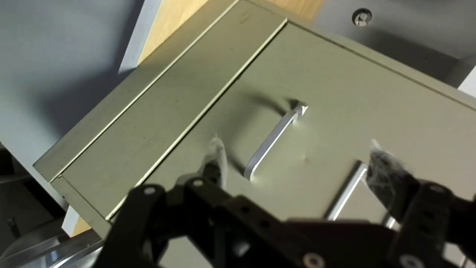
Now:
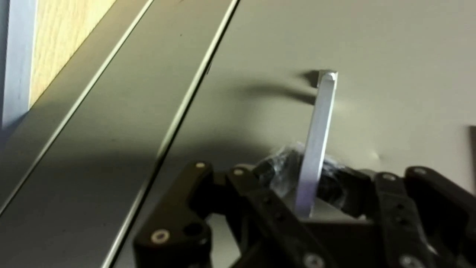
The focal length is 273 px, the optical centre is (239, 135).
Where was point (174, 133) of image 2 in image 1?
[208, 109]
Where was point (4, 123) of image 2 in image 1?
[120, 70]
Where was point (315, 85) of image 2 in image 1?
[293, 109]
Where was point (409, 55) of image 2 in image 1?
[353, 110]
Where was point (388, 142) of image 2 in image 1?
[313, 153]
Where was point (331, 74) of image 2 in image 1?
[302, 107]
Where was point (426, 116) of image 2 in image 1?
[340, 147]
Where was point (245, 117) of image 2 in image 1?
[248, 114]
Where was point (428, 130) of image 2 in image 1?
[336, 155]
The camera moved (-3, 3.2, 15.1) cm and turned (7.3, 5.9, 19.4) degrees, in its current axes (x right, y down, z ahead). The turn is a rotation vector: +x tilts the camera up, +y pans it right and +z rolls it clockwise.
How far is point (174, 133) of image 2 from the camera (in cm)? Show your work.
In image 1: (208, 109)
Lens distortion: small
Without the rotation = (208, 109) rotated by (-7.3, -5.9, -19.4) degrees = (178, 160)
Shift in y = 160 - 133 = 27 px
Pixels from centre = 160 - 135 = 25 px
Depth = (focal length * move down - pixels from centre * move ahead) / shift = (273 * 3.2 - 25 * 15.1) / 27 = (873.6 - 377.5) / 27 = 496.1 / 27 = 18.4 cm
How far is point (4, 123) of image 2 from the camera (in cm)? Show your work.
In image 1: (120, 70)
Lens distortion: small
Without the rotation = (120, 70) rotated by (-7.3, -5.9, -19.4) degrees = (77, 152)
Shift in x = 77 - 4 = 73 px
Pixels from centre = 77 - 239 = -162 px
Depth = (focal length * move right - pixels from centre * move ahead) / shift = (273 * (-3) - (-162) * 15.1) / 73 = (-819 - (-2446.2)) / 73 = 1627.2 / 73 = 22.3 cm
